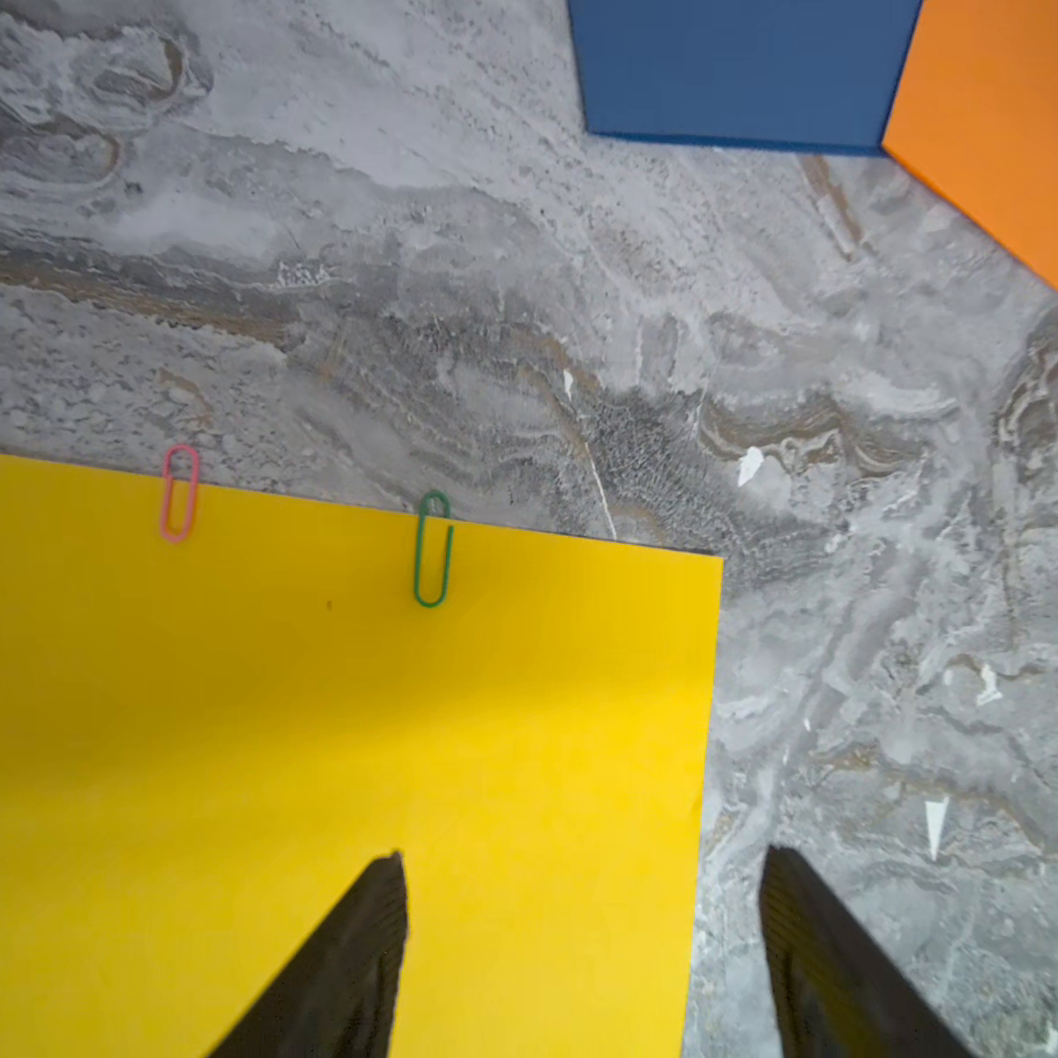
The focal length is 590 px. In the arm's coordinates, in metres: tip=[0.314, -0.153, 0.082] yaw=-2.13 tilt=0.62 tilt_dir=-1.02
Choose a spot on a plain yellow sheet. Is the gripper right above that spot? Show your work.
Plain yellow sheet: at (212, 779)
Where the gripper would land: (509, 761)
Gap right in the picture ≈ -0.070 m
Gap up in the picture ≈ 0.002 m
Picture right, in the arm's axes = (cos(yaw), sin(yaw)) = (cos(-2.13), sin(-2.13)) = (-0.531, -0.848)
Picture up, in the arm's axes = (-sin(yaw), cos(yaw)) = (0.848, -0.531)
Move = gap right × picture right + gap up × picture up = -0.070 × (-0.531, -0.848) + 0.002 × (0.848, -0.531) = (0.039, 0.058) m
Goal = tip + move = (0.314, -0.153) + (0.039, 0.058) = (0.353, -0.095) m
Distance to move = √(0.039² + 0.058²) = 0.070 m
Lined up (within 0.02 m)? 0.070 ≥ 0.02, so no
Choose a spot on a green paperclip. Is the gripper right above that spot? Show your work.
Green paperclip: at (433, 551)
Where the gripper would land: (509, 761)
Gap right in the picture ≈ -0.021 m
Gap up in the picture ≈ 0.053 m
Picture right, in the arm's axes = (cos(yaw), sin(yaw)) = (cos(-2.13), sin(-2.13)) = (-0.531, -0.848)
Picture up, in the arm's axes = (-sin(yaw), cos(yaw)) = (0.848, -0.531)
Move = gap right × picture right + gap up × picture up = -0.021 × (-0.531, -0.848) + 0.053 × (0.848, -0.531) = (0.056, -0.010) m
Goal = tip + move = (0.314, -0.153) + (0.056, -0.010) = (0.370, -0.163) m
Distance to move = √(0.056² + (-0.010)²) = 0.057 m
Lined up (within 0.02 m)? 0.057 ≥ 0.02, so no
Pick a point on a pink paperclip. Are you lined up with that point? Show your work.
Pink paperclip: at (179, 495)
Where the gripper would land: (509, 761)
Gap right in the picture ≈ -0.079 m
Gap up in the picture ≈ 0.064 m
Picture right, in the arm's axes = (cos(yaw), sin(yaw)) = (cos(-2.13), sin(-2.13)) = (-0.531, -0.848)
Picture up, in the arm's axes = (-sin(yaw), cos(yaw)) = (0.848, -0.531)
Move = gap right × picture right + gap up × picture up = -0.079 × (-0.531, -0.848) + 0.064 × (0.848, -0.531) = (0.096, 0.033) m
Goal = tip + move = (0.314, -0.153) + (0.096, 0.033) = (0.410, -0.120) m
Distance to move = √(0.096² + 0.033²) = 0.102 m
Lined up (within 0.02 m)? 0.102 ≥ 0.02, so no
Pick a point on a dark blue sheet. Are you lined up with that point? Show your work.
Dark blue sheet: at (732, 64)
Where the gripper would land: (509, 761)
Gap right in the picture ≈ 0.068 m
Gap up in the picture ≈ 0.197 m
Picture right, in the arm's axes = (cos(yaw), sin(yaw)) = (cos(-2.13), sin(-2.13)) = (-0.531, -0.848)
Picture up, in the arm's axes = (-sin(yaw), cos(yaw)) = (0.848, -0.531)
Move = gap right × picture right + gap up × picture up = 0.068 × (-0.531, -0.848) + 0.197 × (0.848, -0.531) = (0.131, -0.162) m
Goal = tip + move = (0.314, -0.153) + (0.131, -0.162) = (0.445, -0.315) m
Distance to move = √(0.131² + (-0.162)²) = 0.208 m
Lined up (within 0.02 m)? 0.208 ≥ 0.02, so no
